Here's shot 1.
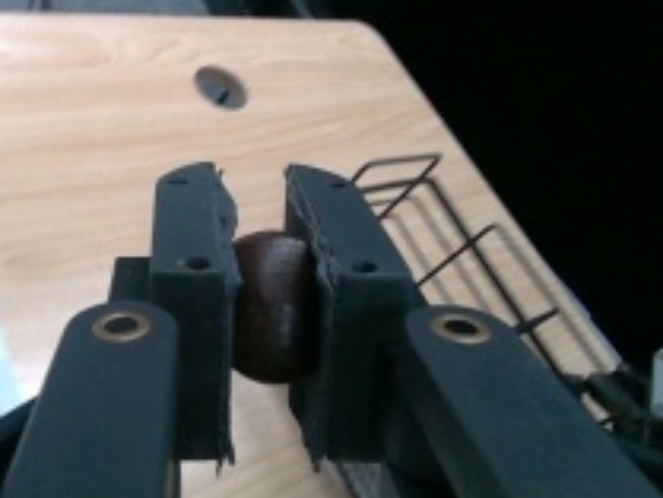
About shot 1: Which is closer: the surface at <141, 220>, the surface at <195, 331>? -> surface at <195, 331>
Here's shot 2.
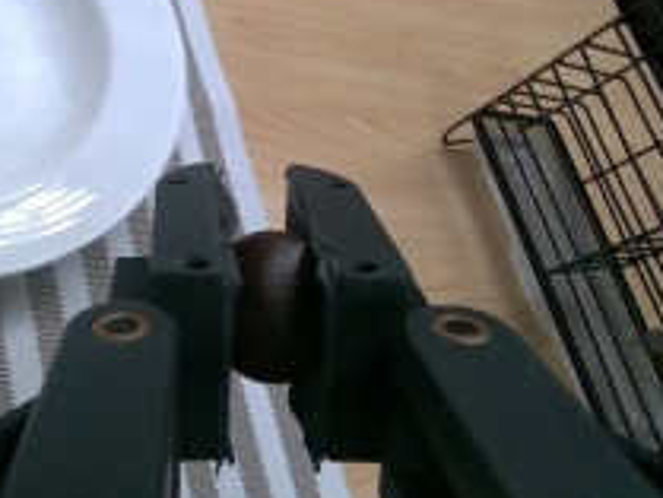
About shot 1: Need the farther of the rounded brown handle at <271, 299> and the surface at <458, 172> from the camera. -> surface at <458, 172>
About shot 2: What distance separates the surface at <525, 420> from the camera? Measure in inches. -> 2.6
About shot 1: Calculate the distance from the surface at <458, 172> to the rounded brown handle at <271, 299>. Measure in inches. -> 23.9
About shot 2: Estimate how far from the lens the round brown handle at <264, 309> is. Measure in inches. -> 3.7
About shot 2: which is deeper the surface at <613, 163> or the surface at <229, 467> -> surface at <613, 163>
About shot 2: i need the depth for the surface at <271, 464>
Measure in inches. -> 10.5
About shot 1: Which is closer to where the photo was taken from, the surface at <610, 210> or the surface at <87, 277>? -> surface at <87, 277>
